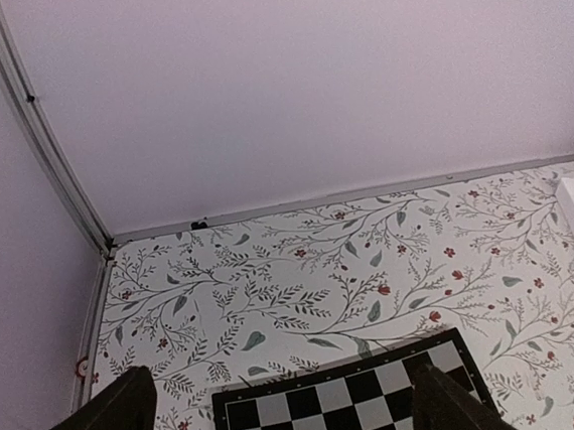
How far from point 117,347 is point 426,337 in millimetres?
388

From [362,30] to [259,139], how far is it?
21.3cm

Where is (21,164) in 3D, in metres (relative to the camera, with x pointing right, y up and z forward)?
(-0.366, 0.070, 0.373)

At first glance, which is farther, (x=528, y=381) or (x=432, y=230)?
(x=432, y=230)

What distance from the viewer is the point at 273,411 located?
308 mm

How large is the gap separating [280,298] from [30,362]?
0.339m

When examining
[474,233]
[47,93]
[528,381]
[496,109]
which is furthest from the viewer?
[496,109]

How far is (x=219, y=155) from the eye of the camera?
1.636 feet

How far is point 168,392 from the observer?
346 millimetres

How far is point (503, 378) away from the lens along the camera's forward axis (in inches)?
12.03

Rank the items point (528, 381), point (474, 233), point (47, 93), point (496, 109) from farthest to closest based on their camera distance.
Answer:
point (496, 109) > point (474, 233) > point (47, 93) > point (528, 381)

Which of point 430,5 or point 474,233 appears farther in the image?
point 474,233

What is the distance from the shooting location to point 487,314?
1.204 feet

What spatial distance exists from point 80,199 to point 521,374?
670mm

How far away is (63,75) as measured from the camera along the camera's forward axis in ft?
1.209

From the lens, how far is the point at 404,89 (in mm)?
466

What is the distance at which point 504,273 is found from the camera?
1.327 feet

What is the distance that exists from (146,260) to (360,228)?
12.91 inches

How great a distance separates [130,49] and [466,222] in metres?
0.535

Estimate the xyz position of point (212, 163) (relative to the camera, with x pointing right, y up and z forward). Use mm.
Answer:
(-112, 78, 507)

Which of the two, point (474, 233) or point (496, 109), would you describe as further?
point (496, 109)

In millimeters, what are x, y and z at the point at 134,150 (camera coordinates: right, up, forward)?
(-225, 95, 468)

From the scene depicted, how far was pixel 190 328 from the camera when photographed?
16.02 inches
